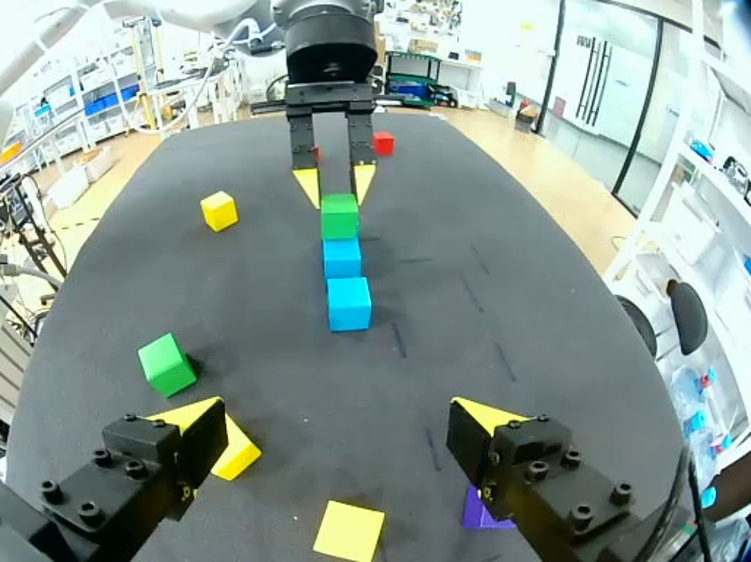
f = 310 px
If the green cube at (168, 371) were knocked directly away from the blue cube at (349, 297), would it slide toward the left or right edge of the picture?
Left.
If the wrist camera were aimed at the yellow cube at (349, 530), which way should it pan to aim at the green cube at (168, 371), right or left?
Left.
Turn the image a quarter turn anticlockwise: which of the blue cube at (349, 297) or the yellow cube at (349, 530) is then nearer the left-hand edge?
The blue cube.
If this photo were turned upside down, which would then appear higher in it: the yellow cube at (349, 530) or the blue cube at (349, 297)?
The yellow cube.
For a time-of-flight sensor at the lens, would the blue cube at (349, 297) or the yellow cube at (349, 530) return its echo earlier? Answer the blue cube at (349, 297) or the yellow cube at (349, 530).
The yellow cube.
